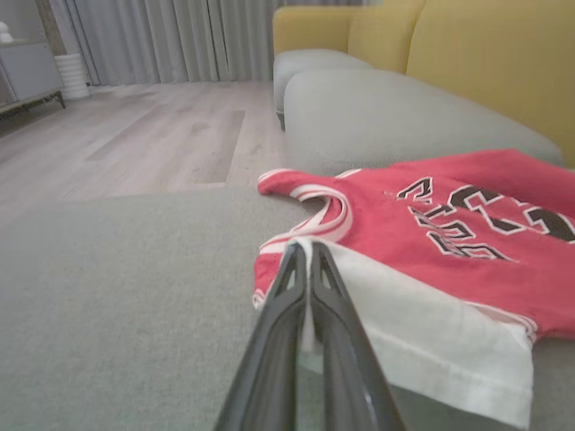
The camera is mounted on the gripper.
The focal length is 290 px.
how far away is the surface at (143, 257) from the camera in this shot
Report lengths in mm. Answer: approx. 254 millimetres
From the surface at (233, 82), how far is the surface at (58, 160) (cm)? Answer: approx. 213.3 centimetres
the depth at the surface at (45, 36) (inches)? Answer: approx. 99.2 inches
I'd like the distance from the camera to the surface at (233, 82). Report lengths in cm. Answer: approx. 318.0 centimetres
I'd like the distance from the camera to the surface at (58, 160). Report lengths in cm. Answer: approx. 146.8 centimetres
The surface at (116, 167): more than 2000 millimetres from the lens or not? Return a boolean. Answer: false
